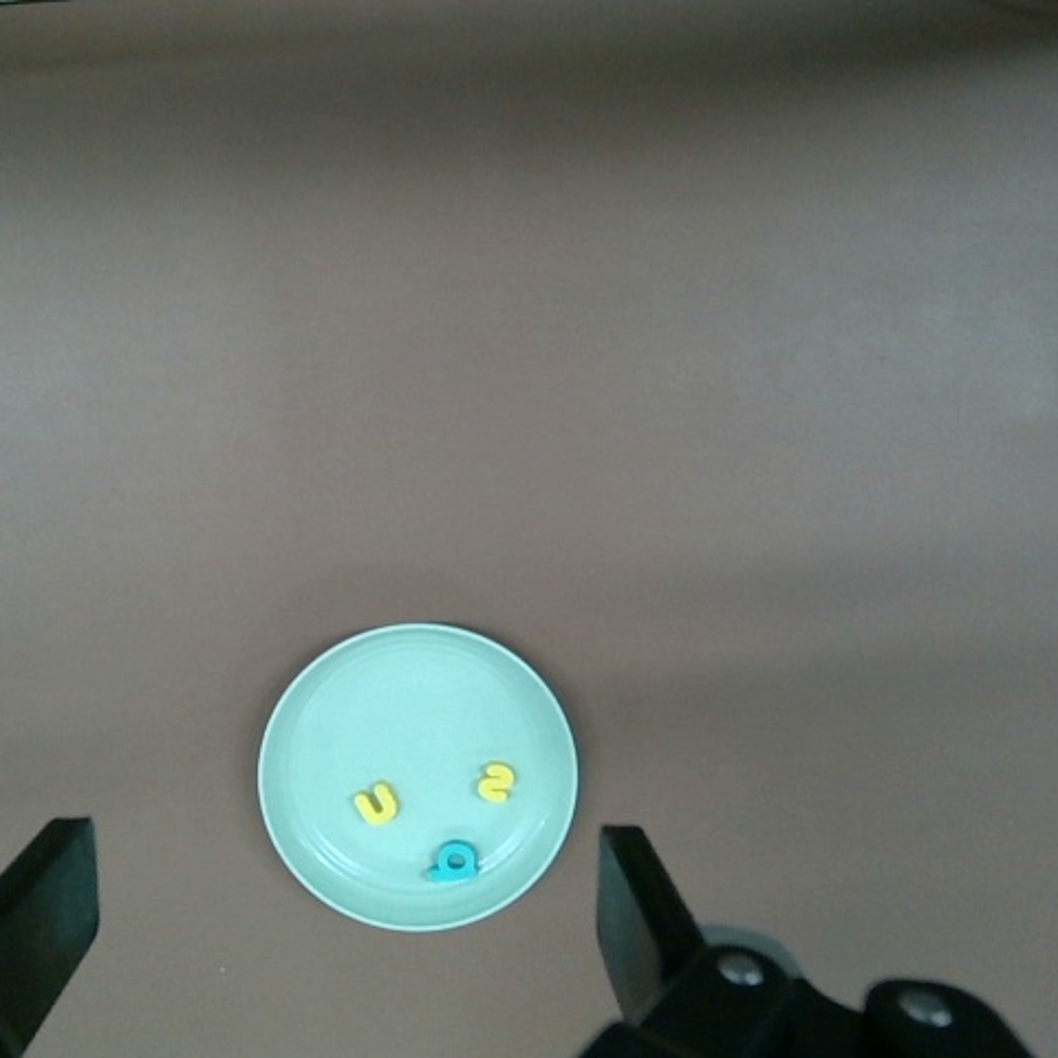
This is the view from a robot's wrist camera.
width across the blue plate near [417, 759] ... 195 mm.
